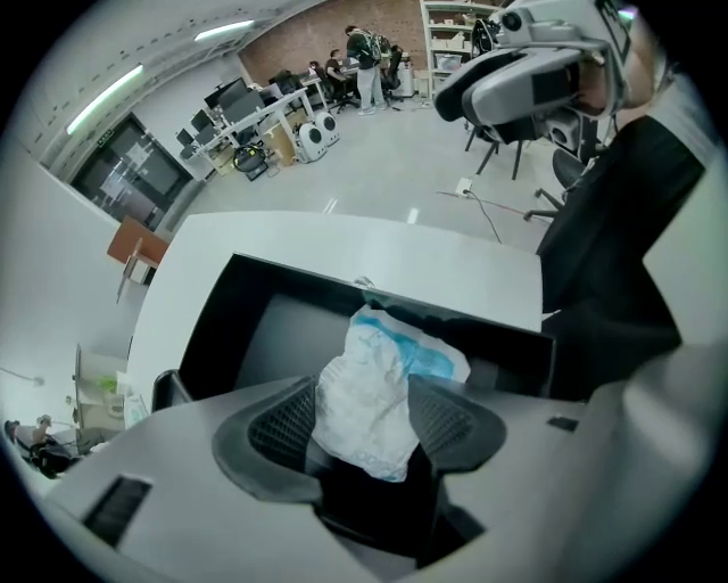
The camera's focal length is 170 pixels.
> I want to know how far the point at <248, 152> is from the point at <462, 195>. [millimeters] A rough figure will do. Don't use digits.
two thousand six hundred forty-one millimetres
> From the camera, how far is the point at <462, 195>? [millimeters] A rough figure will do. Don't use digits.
one thousand one hundred two millimetres
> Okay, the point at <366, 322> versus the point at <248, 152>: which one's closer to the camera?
the point at <366, 322>
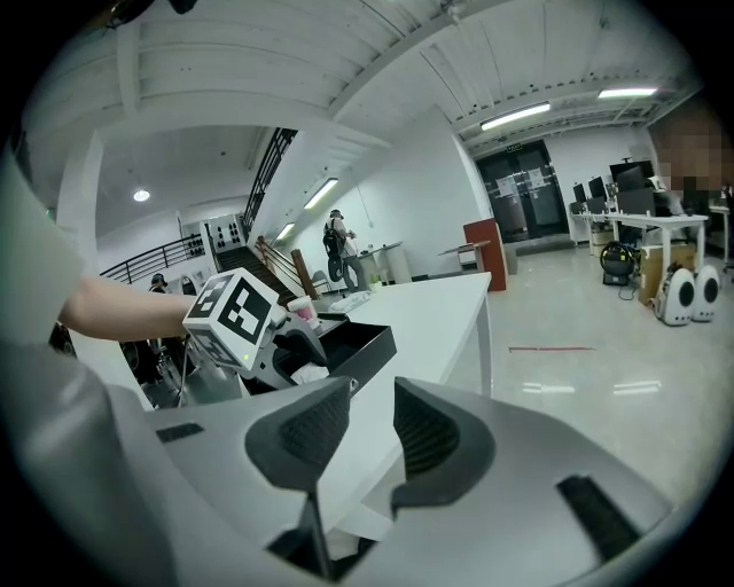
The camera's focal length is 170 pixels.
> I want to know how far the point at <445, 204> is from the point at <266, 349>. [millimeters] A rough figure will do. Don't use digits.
two thousand nine hundred millimetres
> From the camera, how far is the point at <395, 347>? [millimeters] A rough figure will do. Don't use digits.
three hundred ten millimetres
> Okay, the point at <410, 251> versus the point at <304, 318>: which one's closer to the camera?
the point at <304, 318>
